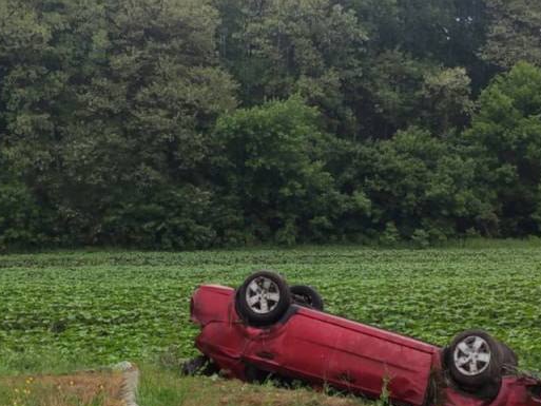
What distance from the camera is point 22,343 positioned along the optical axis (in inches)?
452

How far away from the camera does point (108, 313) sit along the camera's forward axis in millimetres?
13923

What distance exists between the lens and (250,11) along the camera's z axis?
4574 cm

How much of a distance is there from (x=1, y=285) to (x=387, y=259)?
13875mm

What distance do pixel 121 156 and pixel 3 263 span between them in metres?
8.99

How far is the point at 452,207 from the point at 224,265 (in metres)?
16.1

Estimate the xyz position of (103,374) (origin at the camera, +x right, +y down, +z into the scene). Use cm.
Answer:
(-143, 147, 758)

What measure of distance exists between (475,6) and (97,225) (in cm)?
2930

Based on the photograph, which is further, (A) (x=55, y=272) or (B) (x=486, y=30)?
(B) (x=486, y=30)

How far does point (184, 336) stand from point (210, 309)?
10.1 ft

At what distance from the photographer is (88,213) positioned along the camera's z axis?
123 feet

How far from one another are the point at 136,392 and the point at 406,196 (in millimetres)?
34667

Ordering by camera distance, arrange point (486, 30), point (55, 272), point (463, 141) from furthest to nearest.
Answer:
point (486, 30)
point (463, 141)
point (55, 272)

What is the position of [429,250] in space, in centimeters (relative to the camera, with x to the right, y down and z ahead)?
(626, 187, 3513)

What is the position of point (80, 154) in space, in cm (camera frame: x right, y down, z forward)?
(-786, -201, 3635)

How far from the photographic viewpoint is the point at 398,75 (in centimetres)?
4870

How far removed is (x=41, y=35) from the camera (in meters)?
38.1

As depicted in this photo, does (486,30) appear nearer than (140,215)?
No

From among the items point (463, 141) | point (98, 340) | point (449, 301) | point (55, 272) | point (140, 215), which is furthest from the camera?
point (463, 141)

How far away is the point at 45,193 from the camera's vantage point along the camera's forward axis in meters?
38.0

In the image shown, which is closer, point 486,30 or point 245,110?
point 245,110

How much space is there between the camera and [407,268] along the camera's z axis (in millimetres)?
25120

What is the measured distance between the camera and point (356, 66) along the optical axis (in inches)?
1847
